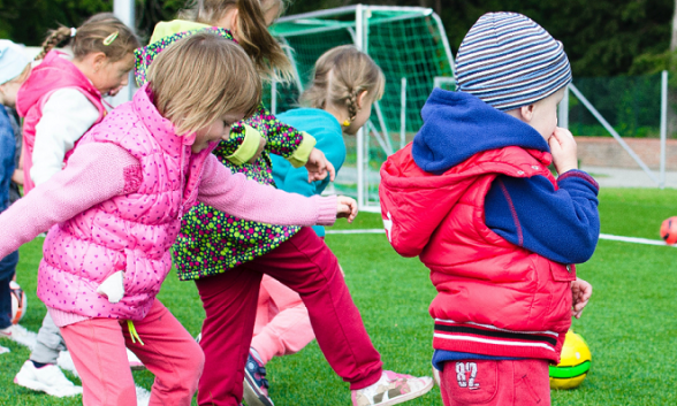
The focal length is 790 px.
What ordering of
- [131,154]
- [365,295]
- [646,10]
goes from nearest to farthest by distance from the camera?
[131,154] < [365,295] < [646,10]

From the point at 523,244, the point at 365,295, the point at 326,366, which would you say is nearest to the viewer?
the point at 523,244

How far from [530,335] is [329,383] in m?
2.26

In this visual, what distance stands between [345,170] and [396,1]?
67.6 feet

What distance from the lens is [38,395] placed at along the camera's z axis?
3971mm

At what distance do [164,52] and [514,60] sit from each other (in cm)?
114

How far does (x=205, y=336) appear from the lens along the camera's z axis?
132 inches

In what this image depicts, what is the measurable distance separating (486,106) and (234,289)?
63.9 inches

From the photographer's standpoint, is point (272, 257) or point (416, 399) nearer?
point (272, 257)

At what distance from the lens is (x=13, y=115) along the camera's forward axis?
505 cm

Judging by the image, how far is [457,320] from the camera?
2156 mm

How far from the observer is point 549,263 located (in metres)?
2.10

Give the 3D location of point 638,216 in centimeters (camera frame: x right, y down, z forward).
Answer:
(450, 21, 1180)

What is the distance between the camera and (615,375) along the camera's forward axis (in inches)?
169

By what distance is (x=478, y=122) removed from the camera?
2064 millimetres

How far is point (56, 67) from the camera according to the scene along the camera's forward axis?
3.97m

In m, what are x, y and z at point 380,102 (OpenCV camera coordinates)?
(0.92, -2.19, 17.34)

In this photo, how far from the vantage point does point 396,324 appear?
5.44 m

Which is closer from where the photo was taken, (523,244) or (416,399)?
(523,244)

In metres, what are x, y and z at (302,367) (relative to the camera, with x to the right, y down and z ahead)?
(-0.21, 0.94, 4.51)

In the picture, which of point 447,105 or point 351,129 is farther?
point 351,129

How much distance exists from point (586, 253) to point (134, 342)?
1.53 m

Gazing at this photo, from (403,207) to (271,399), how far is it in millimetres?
1982
